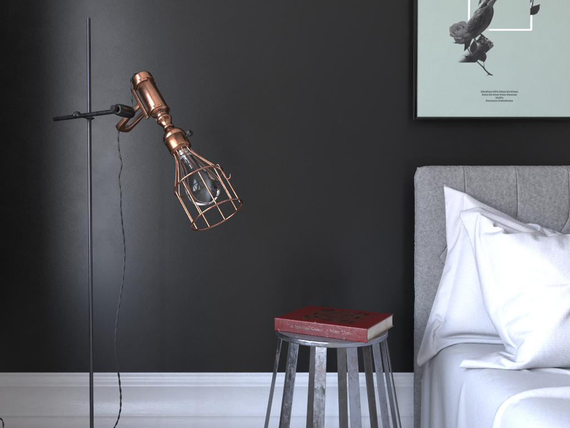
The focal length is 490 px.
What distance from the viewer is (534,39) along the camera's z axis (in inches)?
89.7

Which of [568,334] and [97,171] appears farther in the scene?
[97,171]

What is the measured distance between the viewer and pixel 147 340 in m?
2.36

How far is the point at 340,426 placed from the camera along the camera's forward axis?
2050 mm

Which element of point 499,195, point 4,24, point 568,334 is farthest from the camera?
point 4,24

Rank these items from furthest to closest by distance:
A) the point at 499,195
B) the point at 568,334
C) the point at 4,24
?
the point at 4,24 → the point at 499,195 → the point at 568,334

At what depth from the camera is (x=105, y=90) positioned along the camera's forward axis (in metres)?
2.33

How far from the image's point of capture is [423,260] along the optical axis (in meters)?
2.20

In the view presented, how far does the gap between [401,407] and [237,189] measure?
129 centimetres

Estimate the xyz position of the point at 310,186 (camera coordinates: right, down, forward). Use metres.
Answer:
(0.12, -0.17, 2.34)

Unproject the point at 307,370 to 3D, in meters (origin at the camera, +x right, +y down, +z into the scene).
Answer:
(0.11, 0.70, 2.36)

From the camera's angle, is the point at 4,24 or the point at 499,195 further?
the point at 4,24

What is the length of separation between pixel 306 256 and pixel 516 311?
965 millimetres

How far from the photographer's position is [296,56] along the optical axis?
233 centimetres

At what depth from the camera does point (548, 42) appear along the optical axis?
228 cm

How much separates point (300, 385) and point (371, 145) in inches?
46.5

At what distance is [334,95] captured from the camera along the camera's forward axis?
2.33 m

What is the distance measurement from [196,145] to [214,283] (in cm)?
66

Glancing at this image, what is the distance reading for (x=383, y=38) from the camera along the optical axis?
7.63 feet

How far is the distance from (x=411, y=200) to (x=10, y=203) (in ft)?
6.23

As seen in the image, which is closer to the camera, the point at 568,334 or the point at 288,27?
the point at 568,334

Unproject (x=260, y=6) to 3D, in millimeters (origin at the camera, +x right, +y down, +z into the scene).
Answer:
(-117, -1020, 2324)

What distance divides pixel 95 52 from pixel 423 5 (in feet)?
5.08
